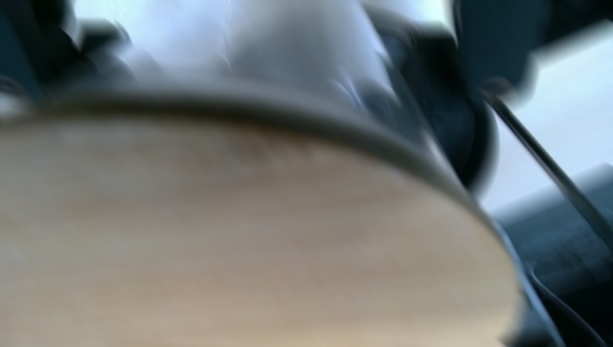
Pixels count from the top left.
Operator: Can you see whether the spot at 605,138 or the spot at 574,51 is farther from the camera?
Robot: the spot at 605,138
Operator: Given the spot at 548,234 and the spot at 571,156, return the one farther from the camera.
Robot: the spot at 548,234
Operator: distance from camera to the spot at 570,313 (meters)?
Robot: about 1.76 m
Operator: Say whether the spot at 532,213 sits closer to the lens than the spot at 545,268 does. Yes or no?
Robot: yes
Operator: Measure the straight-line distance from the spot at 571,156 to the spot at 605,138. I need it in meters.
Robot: about 0.03 m
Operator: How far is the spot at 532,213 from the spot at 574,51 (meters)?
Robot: about 1.62 m
